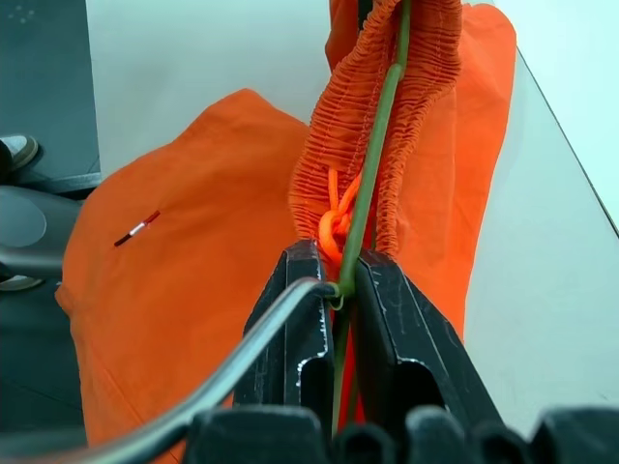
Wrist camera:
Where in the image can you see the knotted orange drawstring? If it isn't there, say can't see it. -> (335, 224)
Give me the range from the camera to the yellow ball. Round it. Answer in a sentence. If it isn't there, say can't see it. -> can't see it
